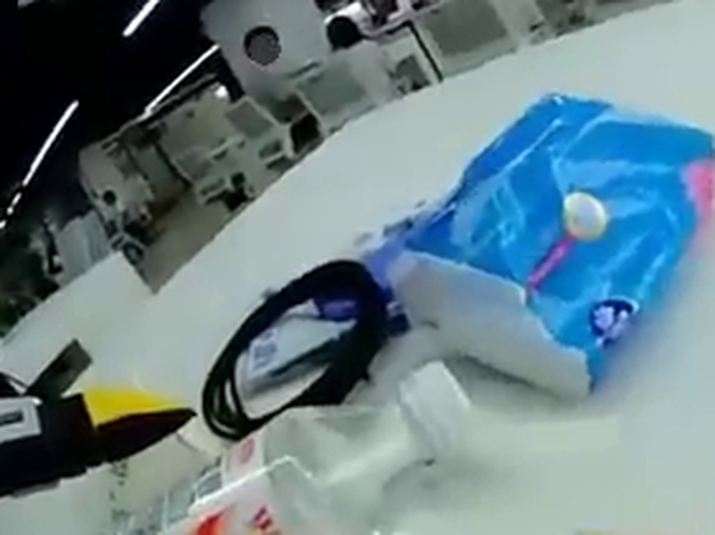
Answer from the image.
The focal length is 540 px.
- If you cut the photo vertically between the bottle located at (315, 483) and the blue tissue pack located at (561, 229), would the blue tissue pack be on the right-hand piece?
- yes
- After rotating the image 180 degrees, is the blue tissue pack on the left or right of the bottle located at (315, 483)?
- left
